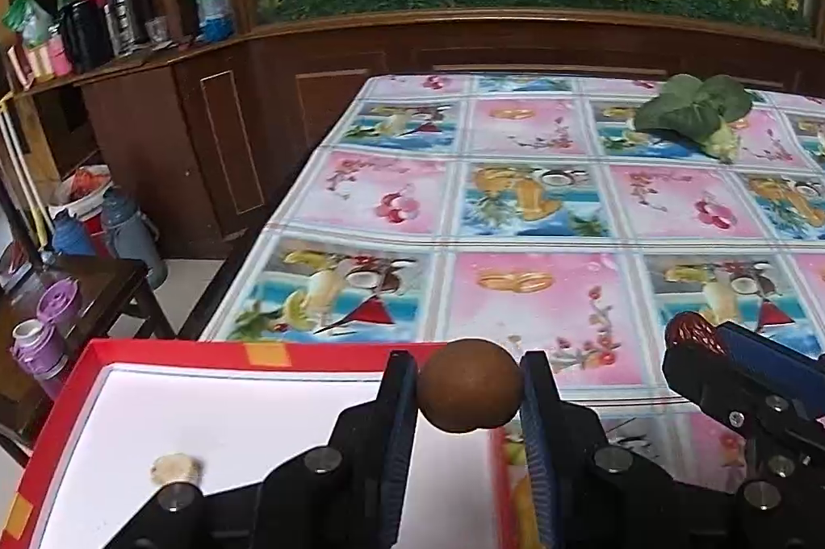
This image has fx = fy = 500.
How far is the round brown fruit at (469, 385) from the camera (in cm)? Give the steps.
Real size ≈ 2.1 cm
Edges: (469, 338), (469, 430)
Apparent size = 430 - 338 = 92 px
Depth = focal length × real size / apparent size = 500 × 2.1 / 92 = 11.4 cm
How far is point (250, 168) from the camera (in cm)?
148.9
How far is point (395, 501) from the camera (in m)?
0.079
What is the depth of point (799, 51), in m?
1.183
